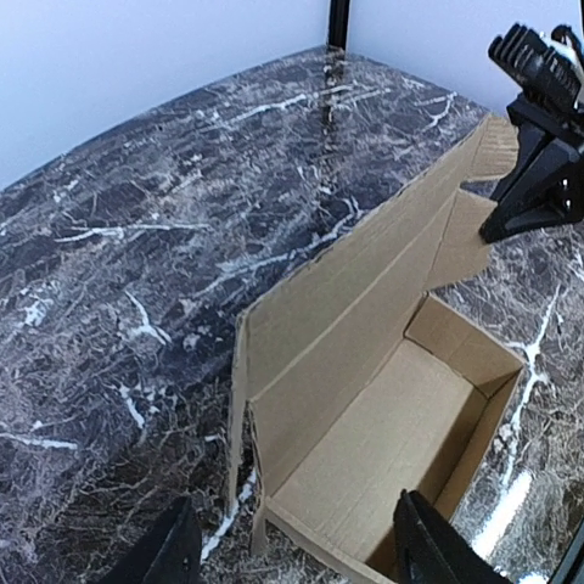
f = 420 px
What's the remaining forward stroke to the box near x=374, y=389?
(A) 18 centimetres
(B) 5 centimetres
(C) 10 centimetres
(D) 3 centimetres
Answer: (A) 18 centimetres
